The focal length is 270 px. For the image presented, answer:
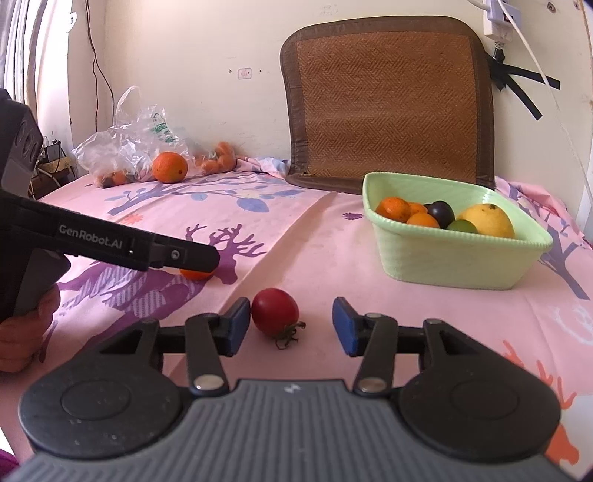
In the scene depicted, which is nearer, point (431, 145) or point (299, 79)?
point (431, 145)

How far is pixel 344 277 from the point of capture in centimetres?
21.4

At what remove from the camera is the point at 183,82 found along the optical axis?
0.574m

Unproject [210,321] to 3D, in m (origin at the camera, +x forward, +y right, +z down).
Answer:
(0.091, -0.027, 0.029)

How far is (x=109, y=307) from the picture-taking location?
18.0 cm

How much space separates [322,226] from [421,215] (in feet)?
0.402

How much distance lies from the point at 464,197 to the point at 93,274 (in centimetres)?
41.9

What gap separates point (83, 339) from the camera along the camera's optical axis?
0.146m

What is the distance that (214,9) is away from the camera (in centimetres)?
45.7

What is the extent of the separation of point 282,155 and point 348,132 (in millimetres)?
155

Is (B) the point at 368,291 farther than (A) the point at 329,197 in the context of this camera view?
No

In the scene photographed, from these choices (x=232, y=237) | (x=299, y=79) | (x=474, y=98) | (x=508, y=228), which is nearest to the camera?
(x=508, y=228)

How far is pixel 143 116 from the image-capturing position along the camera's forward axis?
1.706 ft

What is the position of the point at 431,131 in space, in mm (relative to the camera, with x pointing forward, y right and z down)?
(401, 242, -180)

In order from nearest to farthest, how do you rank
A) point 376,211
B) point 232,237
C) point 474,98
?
point 376,211, point 232,237, point 474,98

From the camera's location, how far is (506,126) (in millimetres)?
353

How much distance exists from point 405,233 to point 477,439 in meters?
0.148

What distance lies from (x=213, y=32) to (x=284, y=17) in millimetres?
178

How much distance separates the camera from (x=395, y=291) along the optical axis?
194 mm

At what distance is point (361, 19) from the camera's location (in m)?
0.374

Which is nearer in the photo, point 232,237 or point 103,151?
point 232,237

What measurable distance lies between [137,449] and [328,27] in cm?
56.8

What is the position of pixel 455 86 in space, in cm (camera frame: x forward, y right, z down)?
(35.1, 27.8, -25.4)
